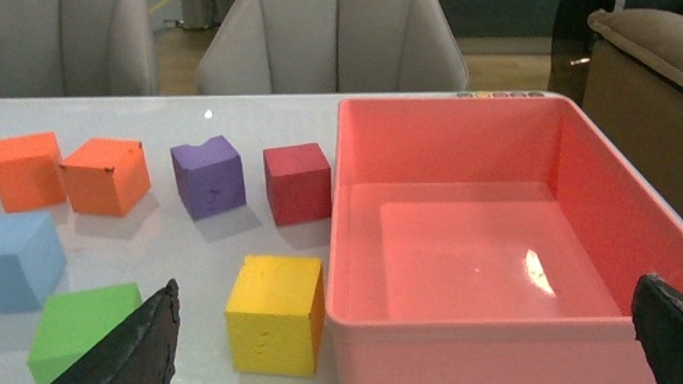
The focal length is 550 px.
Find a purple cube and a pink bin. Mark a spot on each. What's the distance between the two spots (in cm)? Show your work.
Purple cube: pixel (209, 167), depth ~ 55.7 cm
Pink bin: pixel (496, 232), depth ~ 54.6 cm
Difference across the image ~ 29.3 cm
Depth difference = 55.7 - 54.6 = 1.1 cm
Total distance = sqrt(difference across the image**2 + depth difference**2) = sqrt(29.3**2 + 1.1**2) = 29.3 cm
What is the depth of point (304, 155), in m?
0.567
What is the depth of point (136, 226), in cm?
57.4
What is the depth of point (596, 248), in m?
0.493
